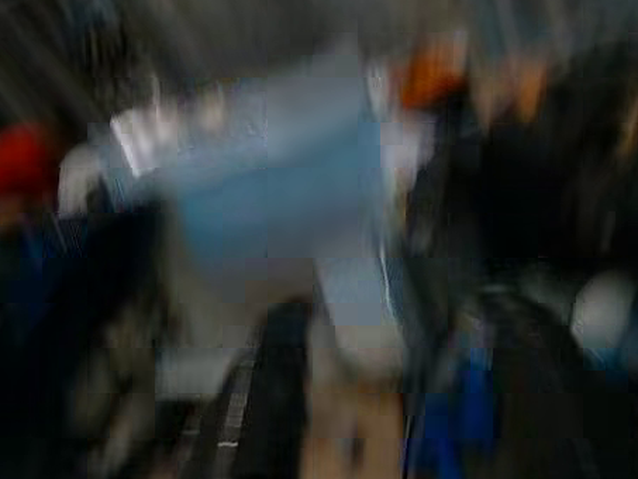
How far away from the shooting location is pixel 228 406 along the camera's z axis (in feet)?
0.241

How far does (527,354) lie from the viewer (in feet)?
0.258

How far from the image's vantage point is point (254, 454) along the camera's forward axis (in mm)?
67

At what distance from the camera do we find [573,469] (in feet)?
0.206

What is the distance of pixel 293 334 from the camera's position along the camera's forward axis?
8.9 cm

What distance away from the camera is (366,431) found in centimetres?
33.6

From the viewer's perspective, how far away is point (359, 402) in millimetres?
355
